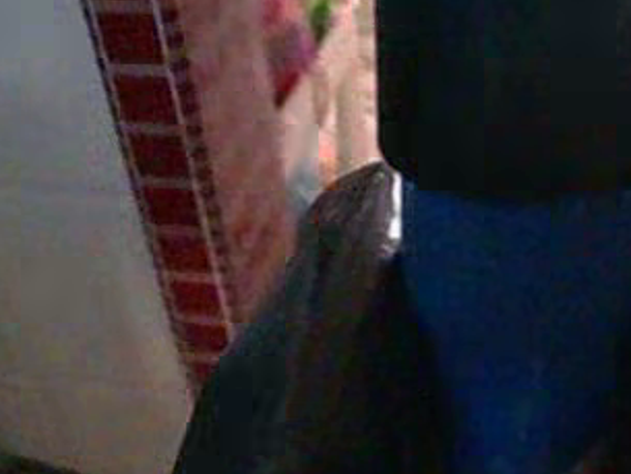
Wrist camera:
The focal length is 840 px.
The blue broom handle at <526, 386> closer than 1 in to the lens?

No.

Is distance camera to pixel <81, 73> smaller than 58 in?

Yes.

For this image, determine the depth of pixel <121, 303>. Measure in inches.

31 in.

Is the separation between pixel <621, 452> and the camera under 6.9 in?

Yes.

